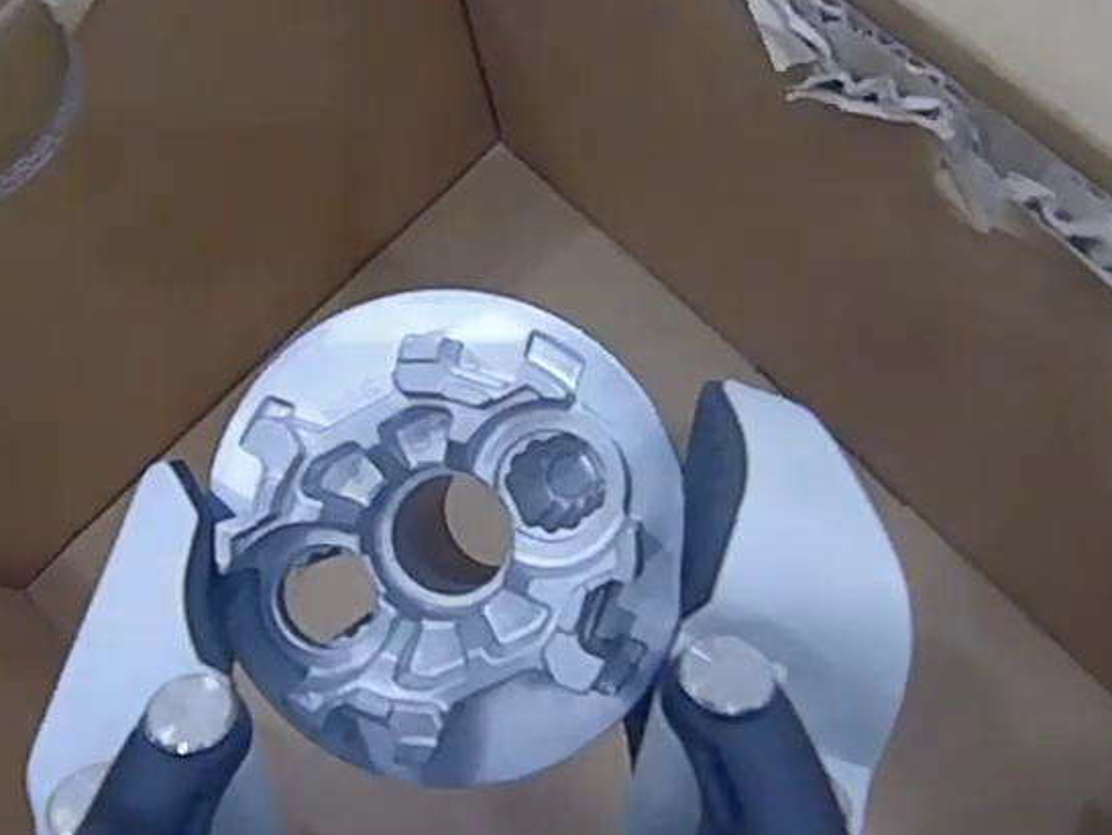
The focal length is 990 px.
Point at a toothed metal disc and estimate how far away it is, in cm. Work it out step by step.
Pixel: (510, 634)
Edges: (421, 292), (484, 783)
Apparent size = √((484 − 421)² + (783 − 292)²) = 495 px
Physical size ≈ 6.2 cm
Distance from the camera = focal length × physical size / apparent size = 990 × 6.2 / 495 = 12.4 cm
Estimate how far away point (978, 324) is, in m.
0.188
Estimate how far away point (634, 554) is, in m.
0.116
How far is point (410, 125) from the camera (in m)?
0.300
